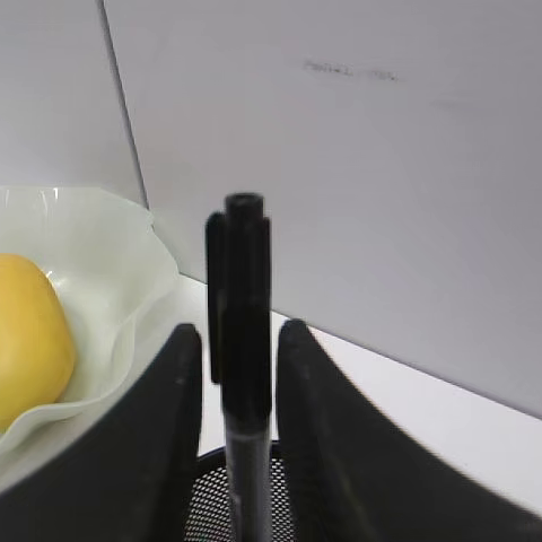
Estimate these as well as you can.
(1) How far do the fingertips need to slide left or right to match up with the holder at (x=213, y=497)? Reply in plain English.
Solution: Something like 1.0 cm left.
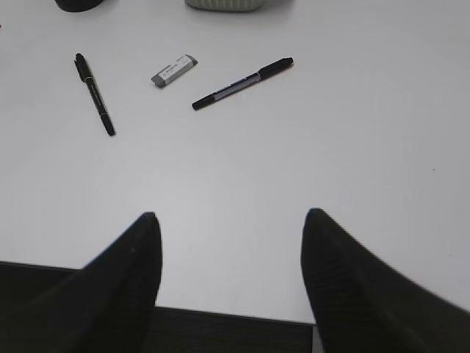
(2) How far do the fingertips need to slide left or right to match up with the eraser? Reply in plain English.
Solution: Something like 6.4 cm left.
